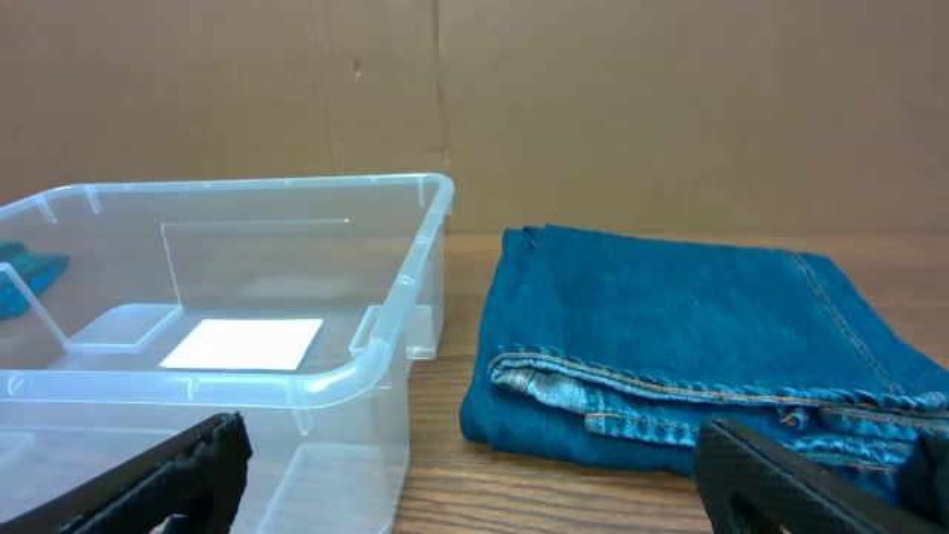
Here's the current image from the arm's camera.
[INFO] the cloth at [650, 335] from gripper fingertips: 0.278 m
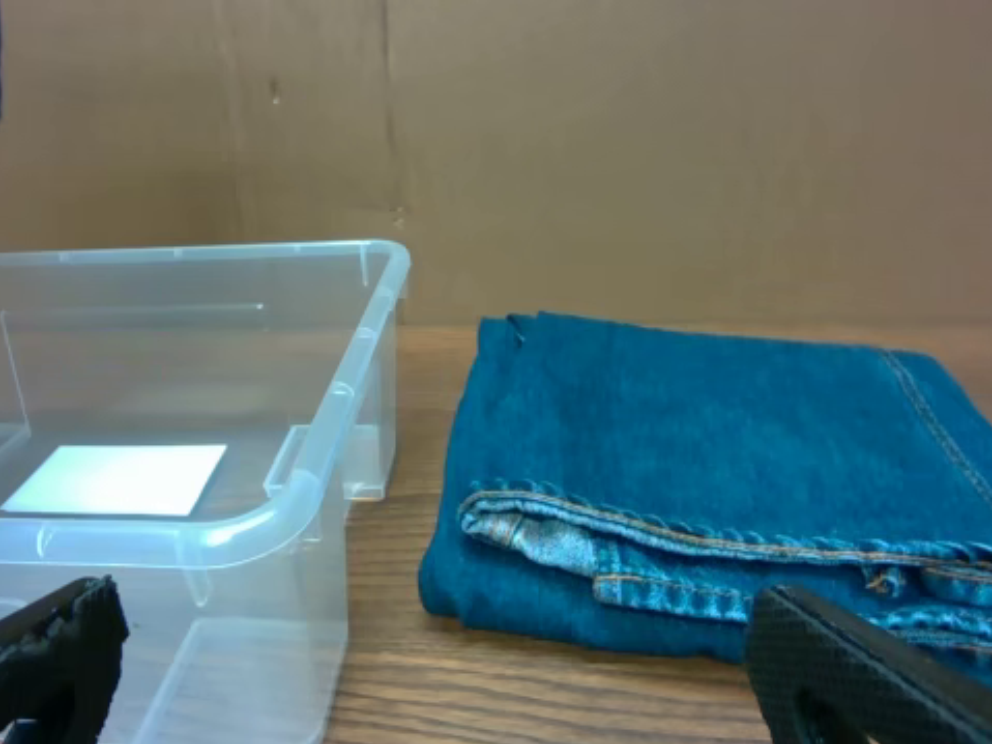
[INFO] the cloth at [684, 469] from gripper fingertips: 0.276 m
